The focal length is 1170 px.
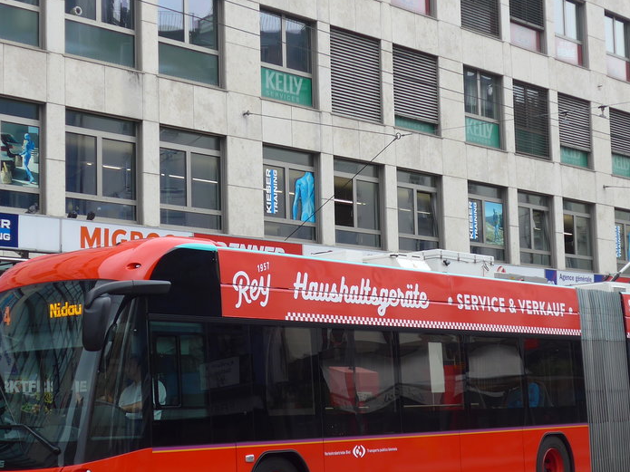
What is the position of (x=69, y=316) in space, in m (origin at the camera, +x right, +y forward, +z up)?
(-2.30, 10.98, -0.76)

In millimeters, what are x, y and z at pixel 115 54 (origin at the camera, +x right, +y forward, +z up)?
(-3513, 20779, 3191)

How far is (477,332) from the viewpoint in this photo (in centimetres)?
1566

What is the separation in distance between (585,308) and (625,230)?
1623 centimetres

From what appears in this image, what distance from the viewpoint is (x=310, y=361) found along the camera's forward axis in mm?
12830

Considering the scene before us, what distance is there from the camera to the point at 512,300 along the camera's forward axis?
54.4 feet

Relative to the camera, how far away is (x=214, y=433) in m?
11.5

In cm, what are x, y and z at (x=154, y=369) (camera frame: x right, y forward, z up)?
(-151, 1099, -125)

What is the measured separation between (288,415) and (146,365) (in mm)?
2104

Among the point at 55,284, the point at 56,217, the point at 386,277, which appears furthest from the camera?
the point at 56,217

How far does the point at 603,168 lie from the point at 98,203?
56.1 ft

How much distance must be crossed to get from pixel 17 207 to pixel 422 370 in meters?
7.92

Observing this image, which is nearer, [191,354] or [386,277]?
[191,354]

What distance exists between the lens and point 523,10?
30460 millimetres

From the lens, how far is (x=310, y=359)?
12839mm

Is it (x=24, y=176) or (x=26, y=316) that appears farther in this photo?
(x=24, y=176)

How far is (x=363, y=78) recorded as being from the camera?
2532 centimetres

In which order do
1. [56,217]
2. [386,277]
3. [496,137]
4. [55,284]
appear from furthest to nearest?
1. [496,137]
2. [56,217]
3. [386,277]
4. [55,284]

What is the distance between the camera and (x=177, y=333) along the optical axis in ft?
37.1

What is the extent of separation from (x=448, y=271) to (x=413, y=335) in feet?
8.28

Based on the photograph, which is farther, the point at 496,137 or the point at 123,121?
the point at 496,137

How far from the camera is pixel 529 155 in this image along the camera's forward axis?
30.1 meters

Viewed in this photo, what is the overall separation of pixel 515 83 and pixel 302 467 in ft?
62.7
